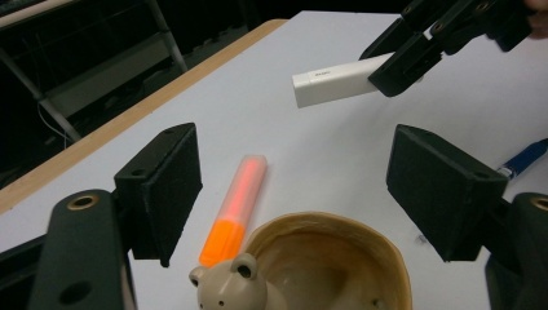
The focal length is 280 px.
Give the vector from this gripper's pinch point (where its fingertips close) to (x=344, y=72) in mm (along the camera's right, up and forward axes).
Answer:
(44, 53, 87)

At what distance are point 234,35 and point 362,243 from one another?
2.551 metres

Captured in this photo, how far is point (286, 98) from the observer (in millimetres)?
370

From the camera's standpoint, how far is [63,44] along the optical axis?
1603 millimetres

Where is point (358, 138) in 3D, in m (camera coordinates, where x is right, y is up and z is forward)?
(0.087, 0.017, 0.287)

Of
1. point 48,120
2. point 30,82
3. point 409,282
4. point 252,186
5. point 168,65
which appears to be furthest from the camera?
point 168,65

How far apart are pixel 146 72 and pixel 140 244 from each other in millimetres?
2248

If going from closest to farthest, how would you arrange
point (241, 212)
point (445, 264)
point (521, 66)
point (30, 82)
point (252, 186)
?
point (445, 264)
point (241, 212)
point (252, 186)
point (521, 66)
point (30, 82)

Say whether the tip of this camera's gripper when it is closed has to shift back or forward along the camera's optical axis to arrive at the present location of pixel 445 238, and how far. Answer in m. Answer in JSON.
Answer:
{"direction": "back", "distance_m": 0.026}

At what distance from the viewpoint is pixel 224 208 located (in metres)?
0.239

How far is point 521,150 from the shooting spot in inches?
9.26

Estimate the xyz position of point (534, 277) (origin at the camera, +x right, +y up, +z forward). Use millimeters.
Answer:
(51, -24, 54)

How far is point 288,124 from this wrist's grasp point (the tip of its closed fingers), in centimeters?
22.4

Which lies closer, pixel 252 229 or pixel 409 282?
pixel 409 282

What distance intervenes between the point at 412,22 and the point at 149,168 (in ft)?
0.688

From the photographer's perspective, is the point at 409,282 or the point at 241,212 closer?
the point at 409,282

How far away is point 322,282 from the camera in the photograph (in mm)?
180

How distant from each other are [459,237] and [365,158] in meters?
0.193

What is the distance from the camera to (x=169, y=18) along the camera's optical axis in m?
2.091

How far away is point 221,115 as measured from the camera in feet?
1.226

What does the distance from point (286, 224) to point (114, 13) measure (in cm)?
214.0

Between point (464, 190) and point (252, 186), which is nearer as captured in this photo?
point (464, 190)

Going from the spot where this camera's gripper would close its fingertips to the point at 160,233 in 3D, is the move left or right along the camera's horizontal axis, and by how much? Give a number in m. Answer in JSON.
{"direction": "left", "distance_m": 0.037}

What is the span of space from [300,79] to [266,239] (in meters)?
0.114

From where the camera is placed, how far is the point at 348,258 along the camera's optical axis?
0.164 metres

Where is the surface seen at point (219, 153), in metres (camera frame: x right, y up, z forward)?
(-0.062, 0.002, 0.319)

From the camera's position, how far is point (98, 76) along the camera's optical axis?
1.493 m
